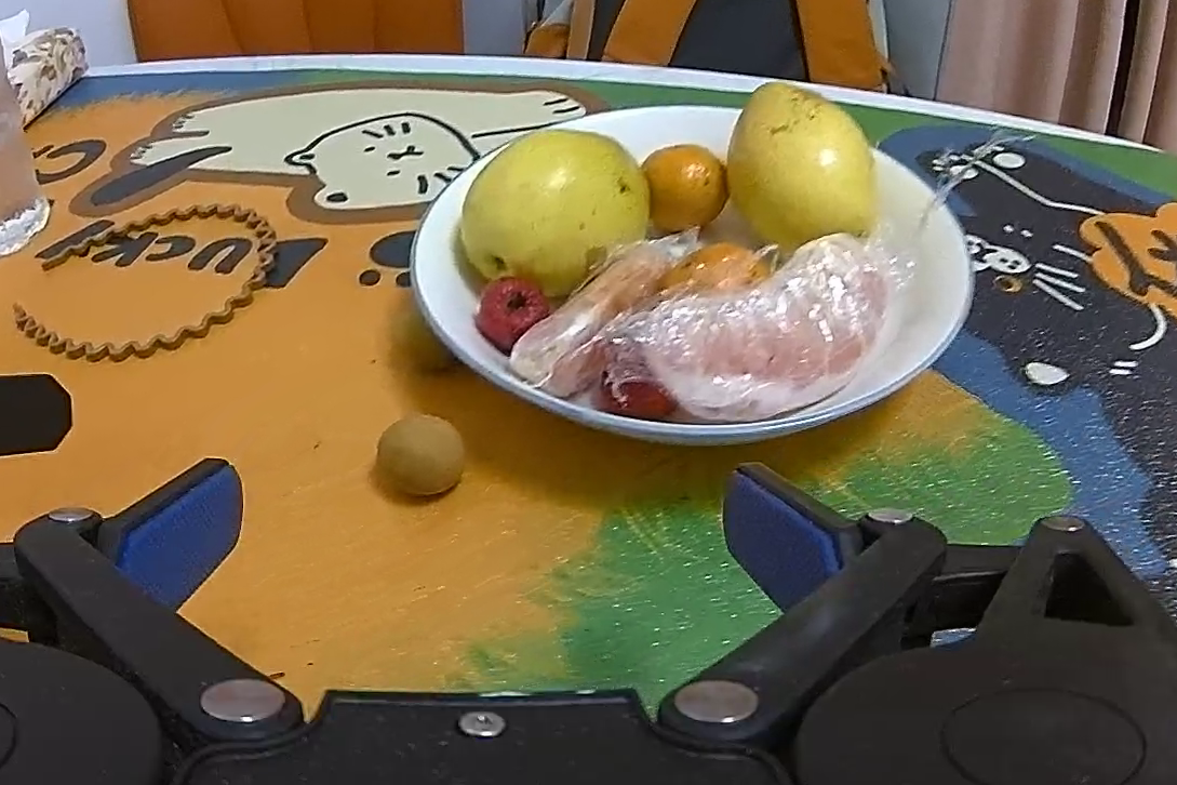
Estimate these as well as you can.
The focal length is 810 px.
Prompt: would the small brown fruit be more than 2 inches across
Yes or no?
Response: No.

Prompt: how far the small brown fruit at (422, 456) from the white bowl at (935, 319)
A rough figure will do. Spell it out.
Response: Seven inches.

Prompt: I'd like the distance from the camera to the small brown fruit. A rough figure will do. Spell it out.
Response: Nine inches.

